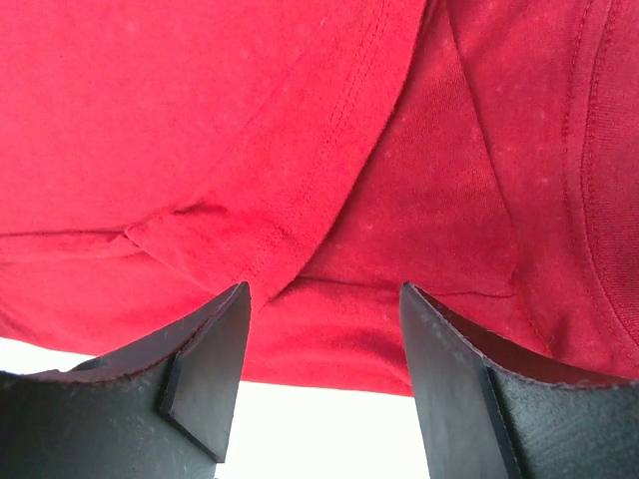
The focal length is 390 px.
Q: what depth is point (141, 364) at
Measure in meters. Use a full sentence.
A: Looking through the camera, point (141, 364) is about 0.073 m away.
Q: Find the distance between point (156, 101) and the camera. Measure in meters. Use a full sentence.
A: In this image, the depth of point (156, 101) is roughly 0.212 m.
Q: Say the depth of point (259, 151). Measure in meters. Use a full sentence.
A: From where the picture was taken, point (259, 151) is about 0.190 m away.
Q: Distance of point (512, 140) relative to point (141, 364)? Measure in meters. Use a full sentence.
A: Point (141, 364) and point (512, 140) are 0.146 m apart.
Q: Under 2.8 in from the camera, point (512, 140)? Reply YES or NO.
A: NO
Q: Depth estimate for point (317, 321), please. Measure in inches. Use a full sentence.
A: Along the camera's viewing axis, point (317, 321) is 8.4 in out.
